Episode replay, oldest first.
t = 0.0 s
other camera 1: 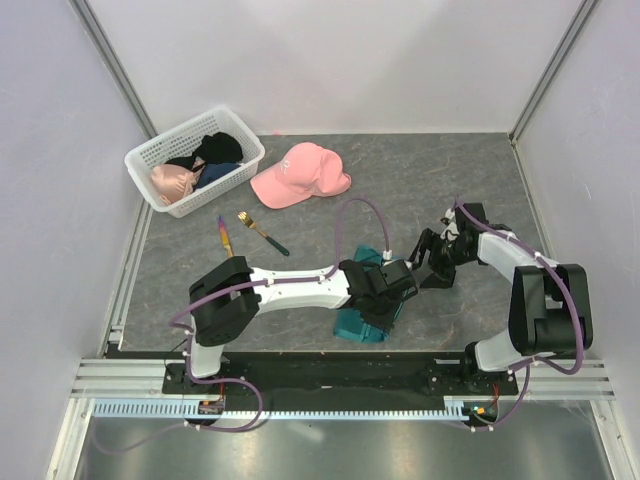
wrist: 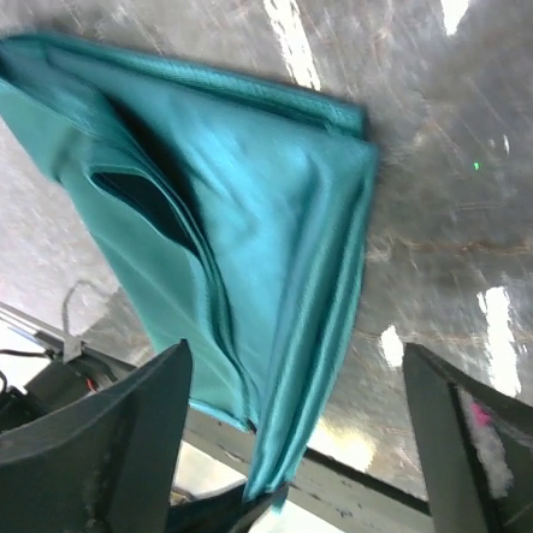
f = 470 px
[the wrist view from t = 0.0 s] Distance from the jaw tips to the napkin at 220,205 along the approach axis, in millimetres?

About 56 mm

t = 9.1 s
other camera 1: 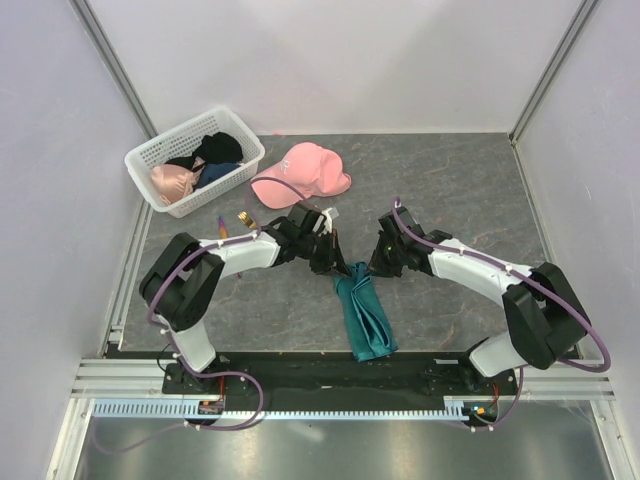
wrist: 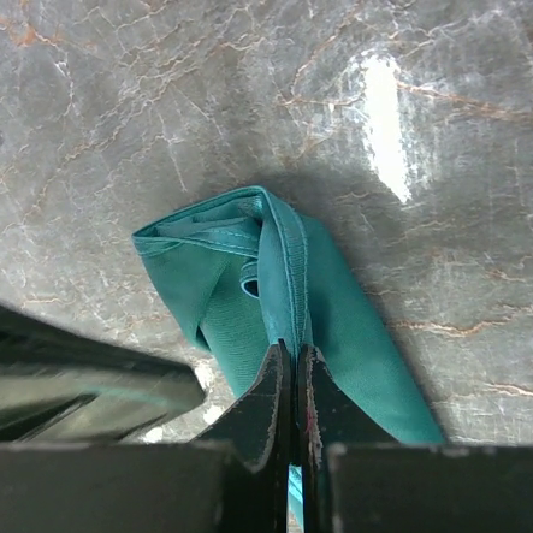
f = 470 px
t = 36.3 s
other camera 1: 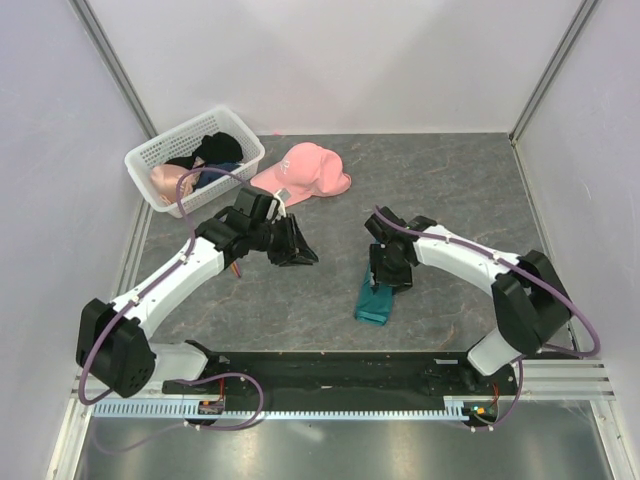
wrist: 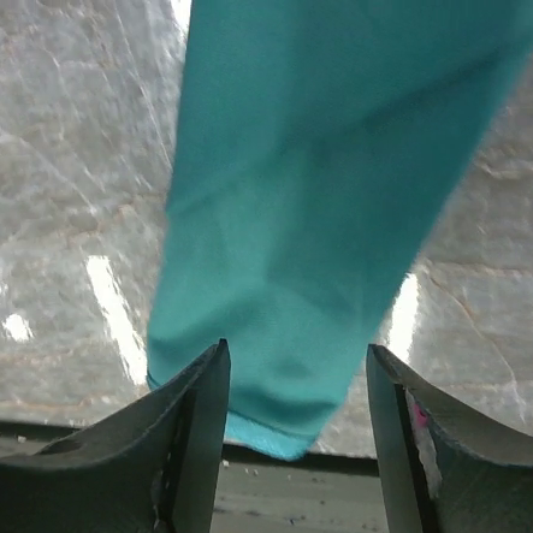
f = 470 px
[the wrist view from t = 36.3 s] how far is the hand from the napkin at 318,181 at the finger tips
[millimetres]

About 55 mm

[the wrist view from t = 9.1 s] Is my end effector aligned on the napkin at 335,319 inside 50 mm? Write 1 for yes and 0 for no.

1

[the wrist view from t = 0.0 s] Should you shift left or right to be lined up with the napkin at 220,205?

Left

